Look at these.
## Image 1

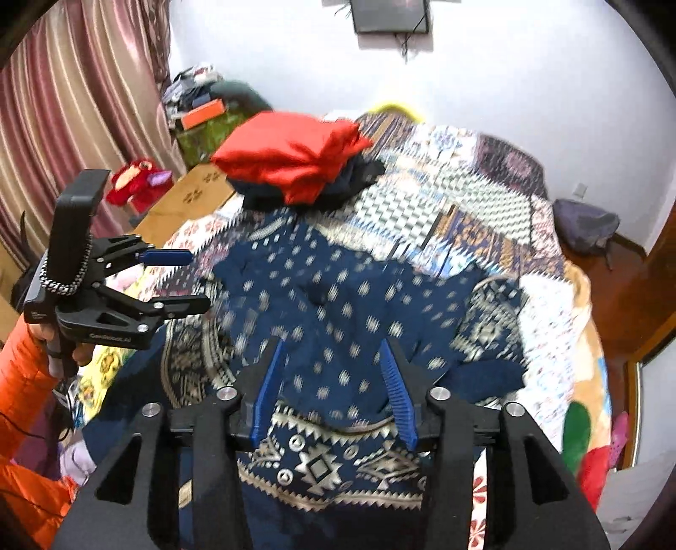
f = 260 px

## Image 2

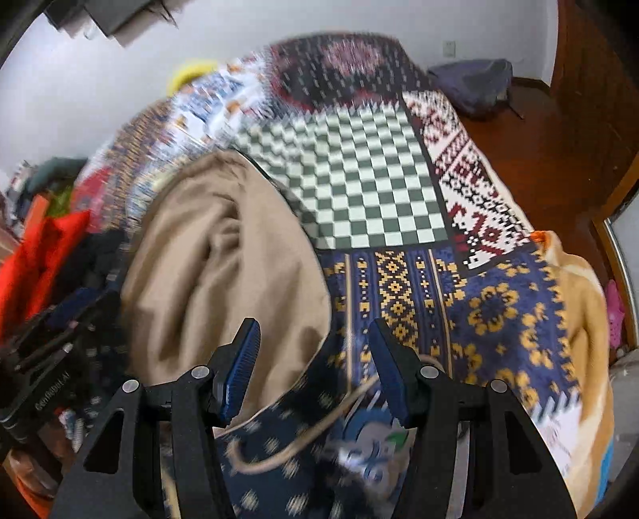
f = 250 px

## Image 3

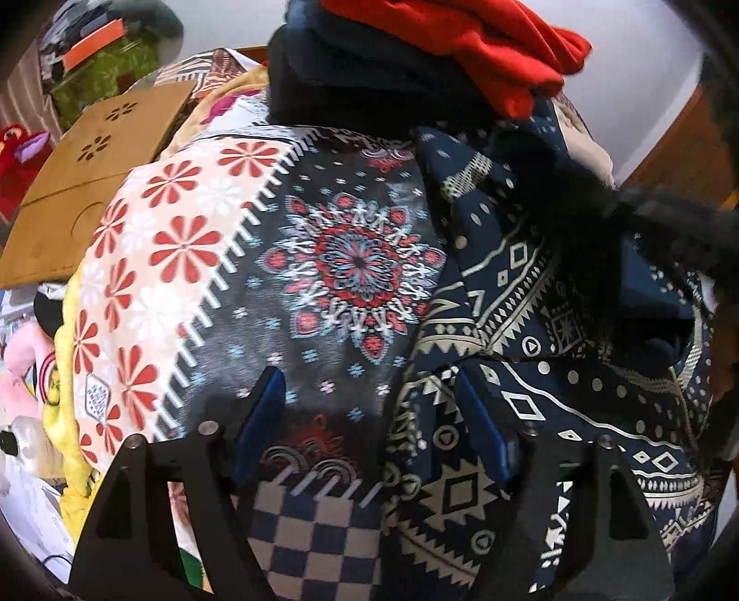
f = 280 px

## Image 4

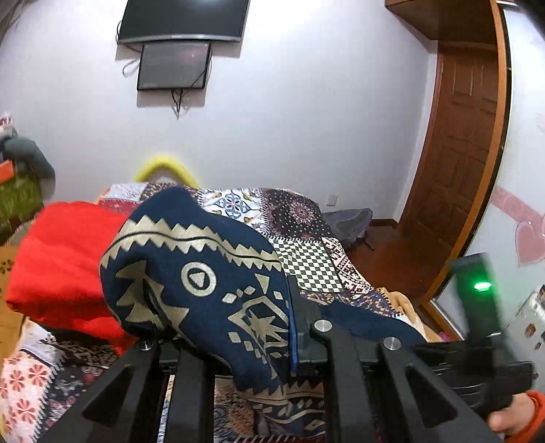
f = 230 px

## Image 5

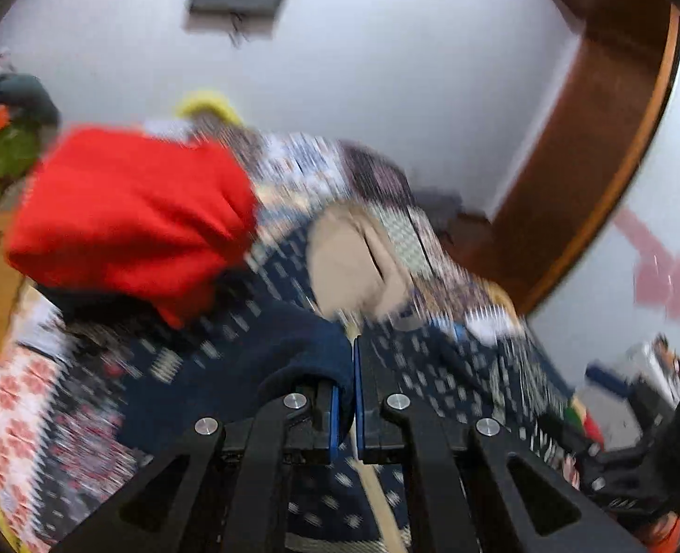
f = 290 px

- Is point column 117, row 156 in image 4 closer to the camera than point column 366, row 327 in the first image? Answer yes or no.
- no
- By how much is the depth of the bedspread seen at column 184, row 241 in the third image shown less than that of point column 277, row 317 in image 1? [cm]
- 14.0 centimeters
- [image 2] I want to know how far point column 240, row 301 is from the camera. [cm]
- 16.8 centimeters
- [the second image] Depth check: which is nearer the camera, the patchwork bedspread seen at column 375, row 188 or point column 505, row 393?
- point column 505, row 393
